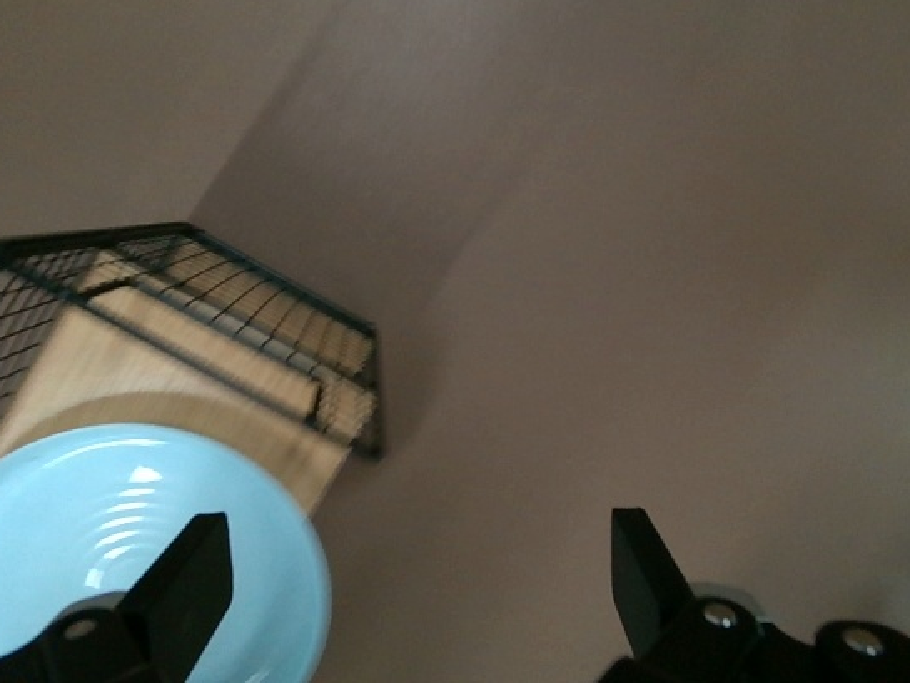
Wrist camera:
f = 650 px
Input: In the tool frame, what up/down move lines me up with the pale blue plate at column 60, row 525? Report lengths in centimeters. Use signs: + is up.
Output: -6.5
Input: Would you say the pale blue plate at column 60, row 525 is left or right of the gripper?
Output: left
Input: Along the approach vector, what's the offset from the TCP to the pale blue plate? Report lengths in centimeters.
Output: 12.5
